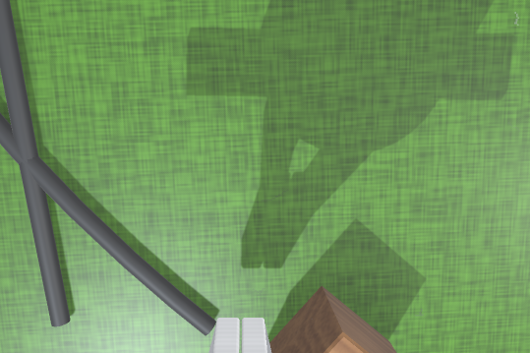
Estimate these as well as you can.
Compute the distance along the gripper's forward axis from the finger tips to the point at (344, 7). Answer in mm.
Around 32 mm

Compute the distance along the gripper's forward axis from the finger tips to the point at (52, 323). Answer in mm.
Around 20 mm

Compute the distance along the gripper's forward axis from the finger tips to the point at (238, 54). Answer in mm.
Around 31 mm

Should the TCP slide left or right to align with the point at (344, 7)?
Right

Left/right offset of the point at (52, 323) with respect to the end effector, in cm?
Left 7.2 cm

